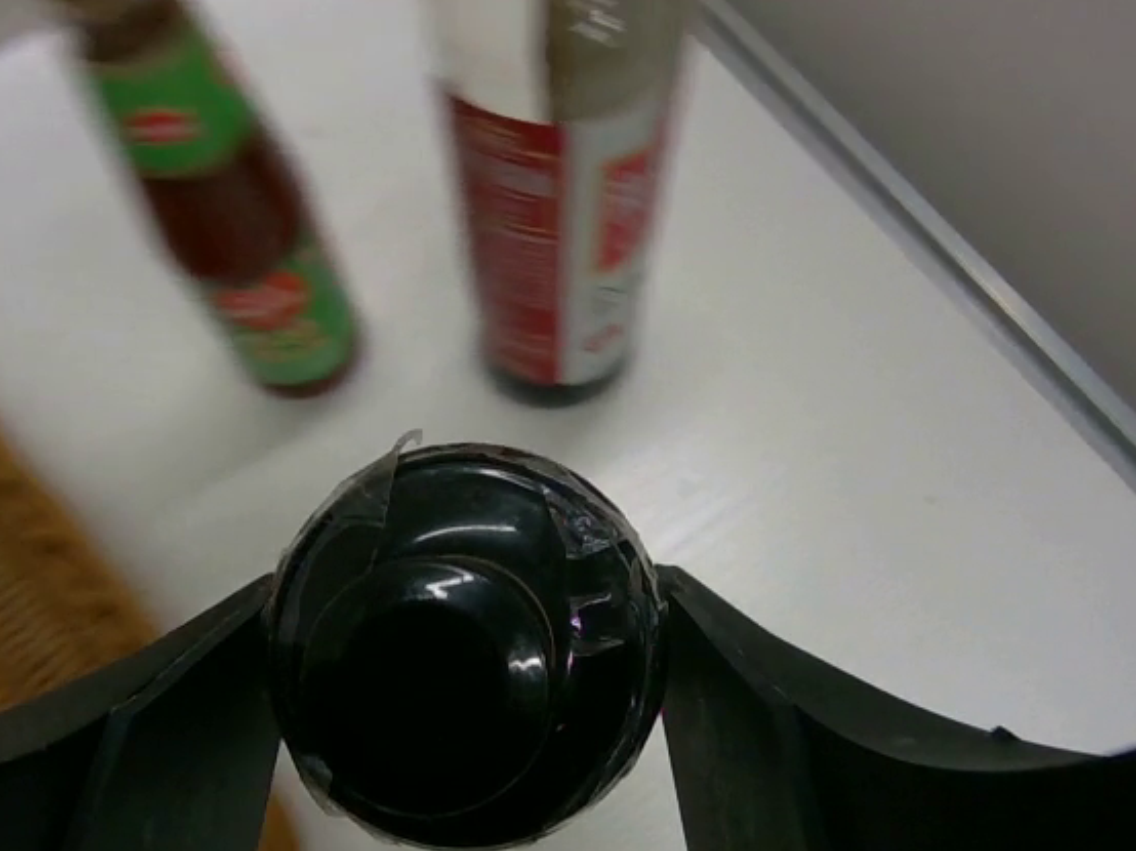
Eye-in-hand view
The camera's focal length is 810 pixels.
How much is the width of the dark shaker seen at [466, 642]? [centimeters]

Probably around 5.5 centimeters.

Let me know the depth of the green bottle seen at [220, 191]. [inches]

The green bottle seen at [220, 191] sits about 8.8 inches away.

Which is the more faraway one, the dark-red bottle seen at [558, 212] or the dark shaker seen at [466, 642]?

Looks like the dark-red bottle.

